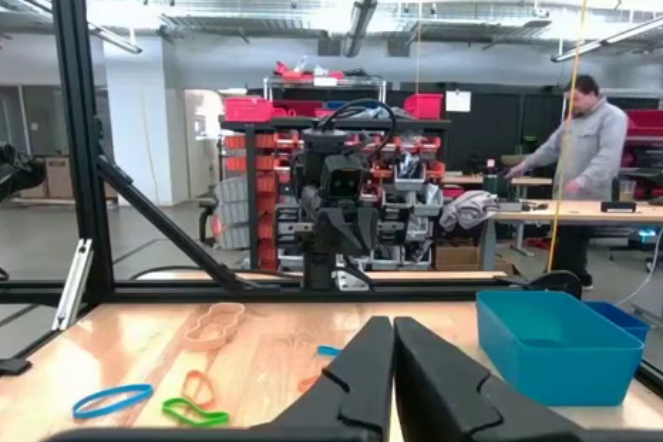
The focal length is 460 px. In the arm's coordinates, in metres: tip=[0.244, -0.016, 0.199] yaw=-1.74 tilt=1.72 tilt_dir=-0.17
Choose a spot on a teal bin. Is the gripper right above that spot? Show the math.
Teal bin: pixel (565, 357)
Where the gripper would land: below the image
Offset right in the image ≈ 0.209 m
Offset up in the image ≈ 0.319 m
Image right, in the arm's axes = (cos(yaw), sin(yaw)) = (cos(-1.74), sin(-1.74)) = (-0.168, -0.986)
Image up, in the arm's axes = (-sin(yaw), cos(yaw)) = (0.986, -0.168)
Move = offset right × image right + offset up × image up = 0.209 × (-0.168, -0.986) + 0.319 × (0.986, -0.168) = (0.279, -0.260) m
New position = tip + move = (0.244, -0.016) + (0.279, -0.260) = (0.523, -0.276) m
Distance to move = √(0.279² + (-0.260)²) = 0.381 m
Lined up (within 0.02 m)? 0.381 ≥ 0.02, so no
